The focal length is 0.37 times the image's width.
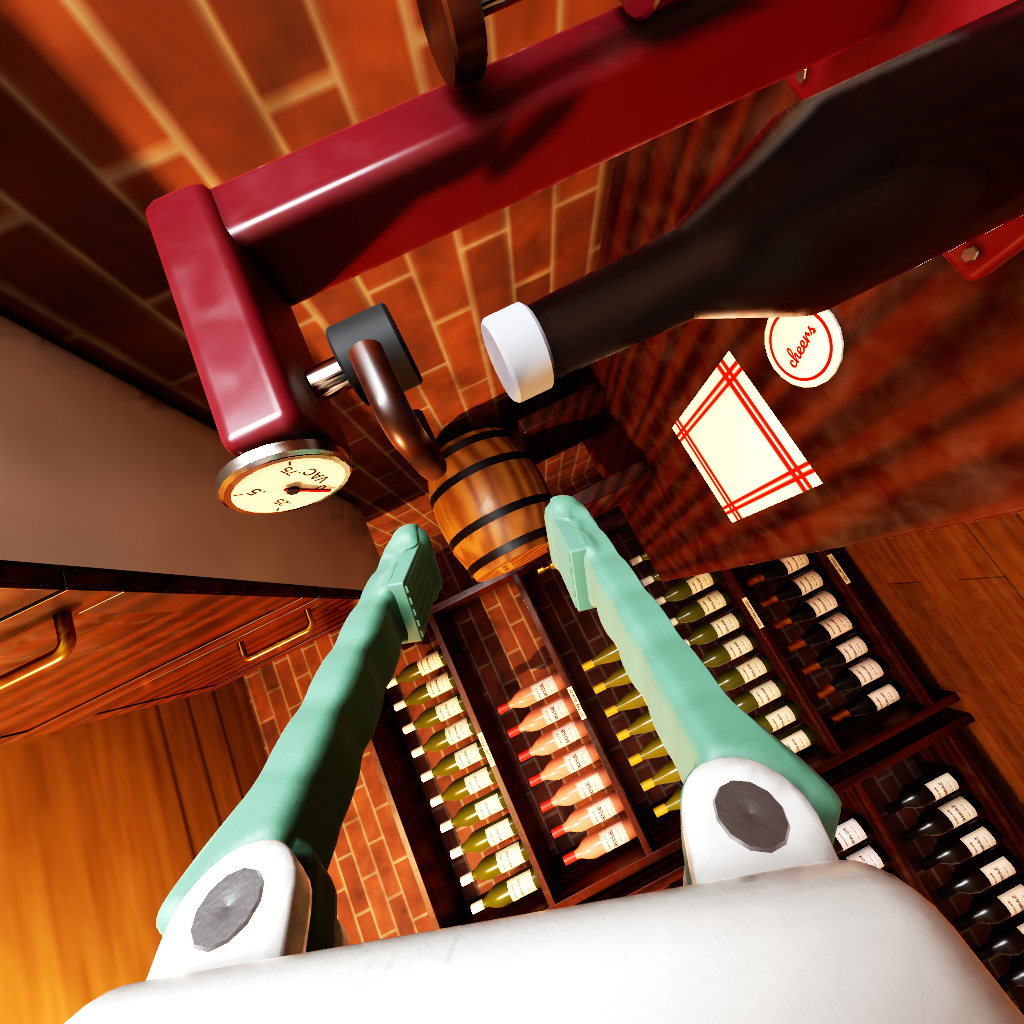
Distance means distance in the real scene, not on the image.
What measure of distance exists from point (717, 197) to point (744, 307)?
0.04 m

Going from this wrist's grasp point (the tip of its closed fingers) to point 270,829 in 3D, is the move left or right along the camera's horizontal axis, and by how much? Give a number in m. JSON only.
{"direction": "left", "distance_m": 0.034}

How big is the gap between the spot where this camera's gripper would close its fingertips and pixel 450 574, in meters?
1.98

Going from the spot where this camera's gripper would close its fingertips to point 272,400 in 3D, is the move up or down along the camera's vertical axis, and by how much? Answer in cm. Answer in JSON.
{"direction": "up", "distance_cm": 5.9}

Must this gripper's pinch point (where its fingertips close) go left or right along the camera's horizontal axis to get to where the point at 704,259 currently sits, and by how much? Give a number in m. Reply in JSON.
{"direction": "right", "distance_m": 0.077}

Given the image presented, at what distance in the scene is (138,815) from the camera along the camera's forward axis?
4.474ft

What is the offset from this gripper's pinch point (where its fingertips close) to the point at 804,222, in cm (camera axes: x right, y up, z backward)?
(10.7, 11.2, 3.6)

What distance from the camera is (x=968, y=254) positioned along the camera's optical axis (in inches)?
10.37

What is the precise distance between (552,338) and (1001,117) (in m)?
0.16

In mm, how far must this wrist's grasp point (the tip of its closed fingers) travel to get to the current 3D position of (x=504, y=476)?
782

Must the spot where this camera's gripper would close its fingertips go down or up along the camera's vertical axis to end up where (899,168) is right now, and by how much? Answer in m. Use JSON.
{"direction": "up", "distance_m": 0.123}

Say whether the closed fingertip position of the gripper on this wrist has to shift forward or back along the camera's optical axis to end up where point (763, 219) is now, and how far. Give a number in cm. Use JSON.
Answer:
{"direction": "back", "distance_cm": 3.4}

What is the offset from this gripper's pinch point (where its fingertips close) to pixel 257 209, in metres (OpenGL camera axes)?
(-0.111, 0.157, -0.019)

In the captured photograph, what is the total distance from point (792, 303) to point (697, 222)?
5.0 centimetres

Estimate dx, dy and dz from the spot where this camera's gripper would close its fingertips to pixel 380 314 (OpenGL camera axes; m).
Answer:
(-0.050, 0.102, -0.008)

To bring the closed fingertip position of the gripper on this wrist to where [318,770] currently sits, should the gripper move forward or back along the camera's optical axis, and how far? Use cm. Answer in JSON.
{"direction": "back", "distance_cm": 9.1}

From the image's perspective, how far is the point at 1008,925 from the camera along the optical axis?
1.49m

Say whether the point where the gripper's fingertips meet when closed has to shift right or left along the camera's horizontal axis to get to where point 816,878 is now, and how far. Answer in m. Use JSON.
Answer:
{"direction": "right", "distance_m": 0.041}

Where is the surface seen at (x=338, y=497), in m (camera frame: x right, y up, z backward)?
(-0.462, 0.039, -1.107)

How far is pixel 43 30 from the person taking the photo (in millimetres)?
290
